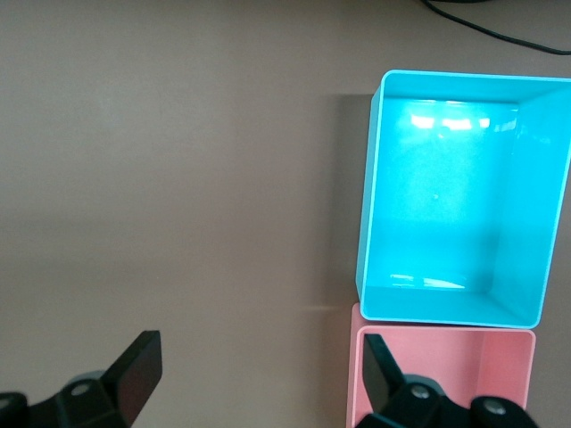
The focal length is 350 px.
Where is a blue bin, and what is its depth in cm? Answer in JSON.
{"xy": [368, 205], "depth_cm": 46.2}
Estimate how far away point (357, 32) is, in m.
0.494
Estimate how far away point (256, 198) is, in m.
0.537
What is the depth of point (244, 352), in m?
0.580
